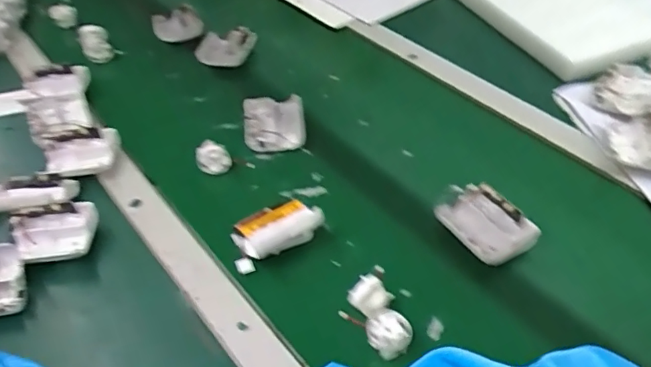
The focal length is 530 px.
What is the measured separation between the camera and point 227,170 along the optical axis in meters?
0.636

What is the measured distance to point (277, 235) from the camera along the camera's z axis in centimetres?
53.0

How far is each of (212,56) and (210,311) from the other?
0.406m

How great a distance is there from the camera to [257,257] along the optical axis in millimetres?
529

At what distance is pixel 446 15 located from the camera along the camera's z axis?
92.7 cm

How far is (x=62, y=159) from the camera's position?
2.118ft

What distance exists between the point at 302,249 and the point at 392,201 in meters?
0.123

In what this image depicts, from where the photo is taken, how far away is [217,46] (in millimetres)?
797

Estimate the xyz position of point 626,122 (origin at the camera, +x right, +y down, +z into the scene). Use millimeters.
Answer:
(363, -74, 638)

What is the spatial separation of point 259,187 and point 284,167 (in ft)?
0.139

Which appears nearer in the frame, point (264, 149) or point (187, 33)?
point (264, 149)

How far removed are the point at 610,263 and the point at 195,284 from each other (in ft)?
1.440

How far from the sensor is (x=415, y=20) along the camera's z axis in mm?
909

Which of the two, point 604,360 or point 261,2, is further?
point 261,2

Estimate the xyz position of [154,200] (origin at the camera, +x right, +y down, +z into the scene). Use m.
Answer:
(-0.194, 0.019, 0.600)

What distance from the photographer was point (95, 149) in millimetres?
647

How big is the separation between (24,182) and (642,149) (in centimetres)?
70.6

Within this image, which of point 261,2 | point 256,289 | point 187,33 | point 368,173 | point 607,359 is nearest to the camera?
point 607,359

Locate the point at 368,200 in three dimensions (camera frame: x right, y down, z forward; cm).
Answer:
(4.9, 2.0, 60.2)

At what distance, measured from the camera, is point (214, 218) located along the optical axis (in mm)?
654

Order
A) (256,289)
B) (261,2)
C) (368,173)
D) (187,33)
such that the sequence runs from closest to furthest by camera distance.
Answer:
(256,289) → (368,173) → (187,33) → (261,2)

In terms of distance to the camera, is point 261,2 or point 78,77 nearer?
point 78,77

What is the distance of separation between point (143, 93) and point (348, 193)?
34.7 centimetres
